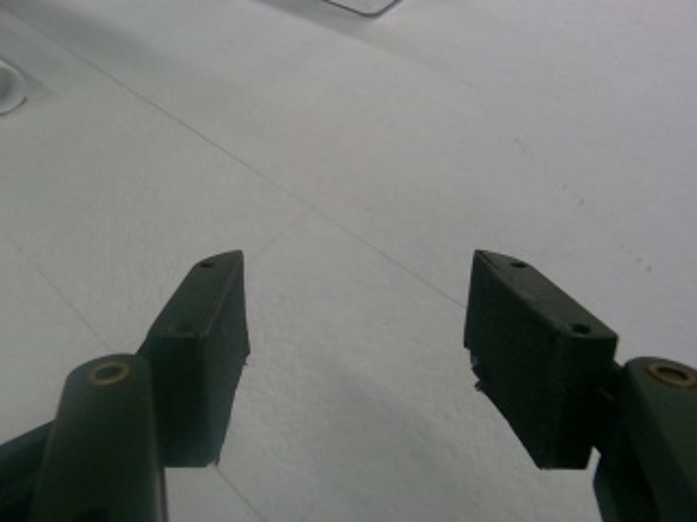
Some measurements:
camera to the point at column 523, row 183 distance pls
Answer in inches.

Approximately 8.0 in.

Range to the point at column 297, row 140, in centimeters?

21.8 cm from the camera.

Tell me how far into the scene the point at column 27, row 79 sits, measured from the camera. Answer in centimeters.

The depth is 24.8 cm.

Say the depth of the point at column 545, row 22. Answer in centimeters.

Maybe 27.0 cm.

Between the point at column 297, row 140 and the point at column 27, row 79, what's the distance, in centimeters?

About 16.3 cm, straight-line.

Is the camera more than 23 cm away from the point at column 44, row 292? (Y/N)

N

